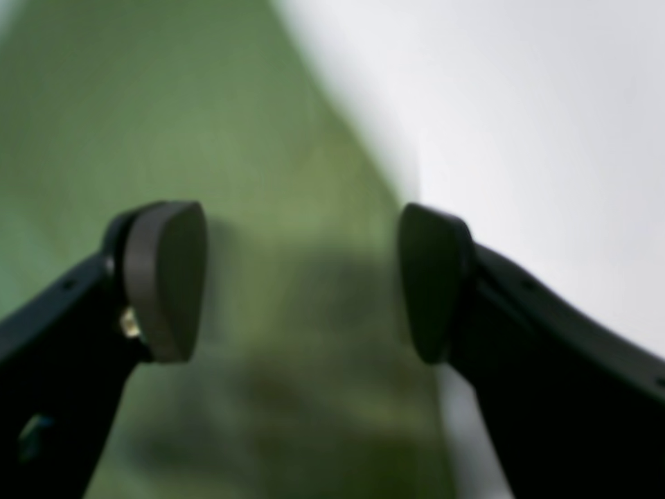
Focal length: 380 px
Quick one: depth of point 176,26? (Unit: inches)

7 inches

Camera-to-point 100,53 range? (Unit: inches)

7 inches

I'd like the distance from the camera to point 390,332. (Unit: inches)

6 inches

